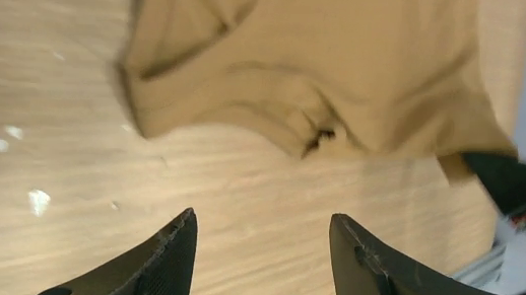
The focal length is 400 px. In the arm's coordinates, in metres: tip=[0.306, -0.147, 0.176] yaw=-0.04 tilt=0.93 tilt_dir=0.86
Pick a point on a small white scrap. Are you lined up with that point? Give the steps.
Small white scrap: pixel (38, 198)
Where the gripper would land if it went straight down: (113, 160)
Gap right in the image ≈ -0.047 m
Gap up in the image ≈ -0.018 m
Image right, in the arm's axes = (cos(yaw), sin(yaw)) = (cos(-0.04), sin(-0.04)) = (0.999, -0.040)
Image up, in the arm's axes = (-sin(yaw), cos(yaw)) = (0.040, 0.999)
Move = gap right × image right + gap up × image up = -0.047 × (0.999, -0.040) + (-0.018) × (0.040, 0.999) = (-0.048, -0.016) m
New position = tip + move = (0.306, -0.147) + (-0.048, -0.016) = (0.258, -0.163) m
Length of the move = √((-0.048)² + (-0.016)²) = 0.051 m
Lined up (within 0.02 m)? 0.051 ≥ 0.02, so no
